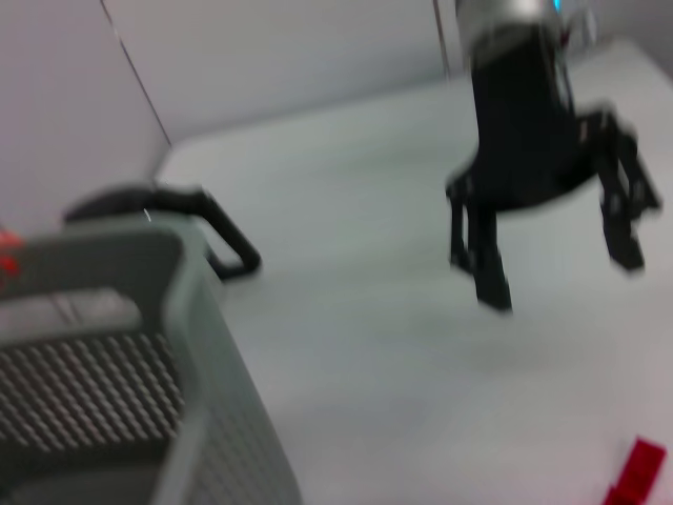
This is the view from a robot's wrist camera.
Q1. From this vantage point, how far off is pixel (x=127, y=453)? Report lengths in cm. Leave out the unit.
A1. 41

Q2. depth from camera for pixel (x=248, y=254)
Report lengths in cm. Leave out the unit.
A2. 54

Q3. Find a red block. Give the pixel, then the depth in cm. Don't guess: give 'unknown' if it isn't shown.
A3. (x=635, y=473), 34 centimetres

